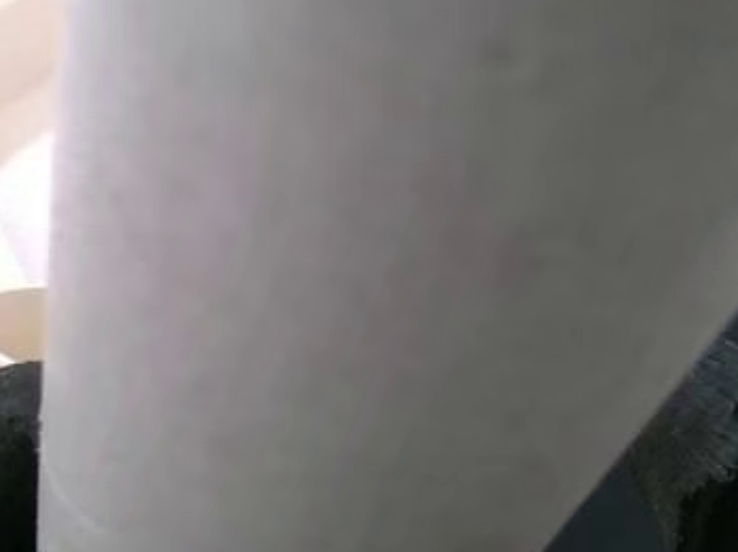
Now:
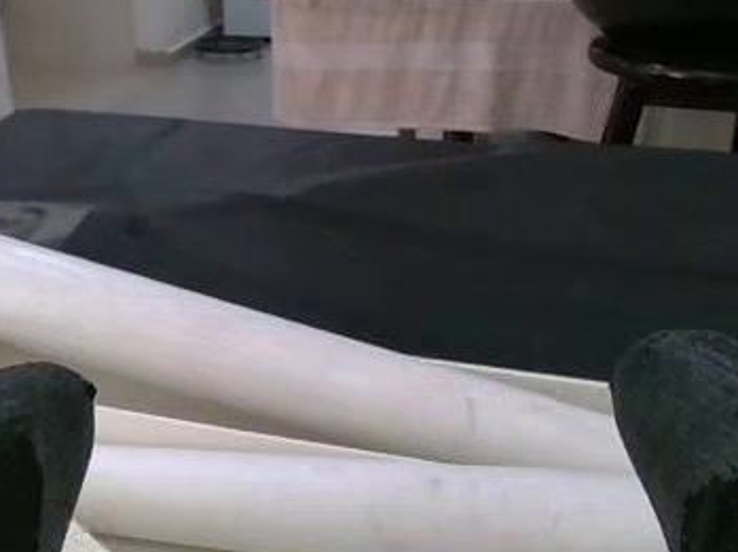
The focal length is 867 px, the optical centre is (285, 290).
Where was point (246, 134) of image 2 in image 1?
out of view
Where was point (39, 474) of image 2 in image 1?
on the gripper
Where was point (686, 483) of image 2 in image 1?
on the gripper
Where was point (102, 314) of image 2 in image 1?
out of view
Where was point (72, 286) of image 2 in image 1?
out of view
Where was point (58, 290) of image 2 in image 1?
out of view
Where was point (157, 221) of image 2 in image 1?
out of view
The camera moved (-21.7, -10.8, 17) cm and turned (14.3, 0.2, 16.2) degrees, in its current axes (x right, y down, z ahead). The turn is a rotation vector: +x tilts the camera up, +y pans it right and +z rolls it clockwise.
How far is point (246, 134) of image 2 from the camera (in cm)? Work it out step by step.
Same point in image 1: out of view, so can't triangulate
Estimated depth ≈ 59.6 cm
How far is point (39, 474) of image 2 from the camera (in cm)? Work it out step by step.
Same point in image 1: it moves with the camera, so can't triangulate
Estimated depth ≈ 8.5 cm
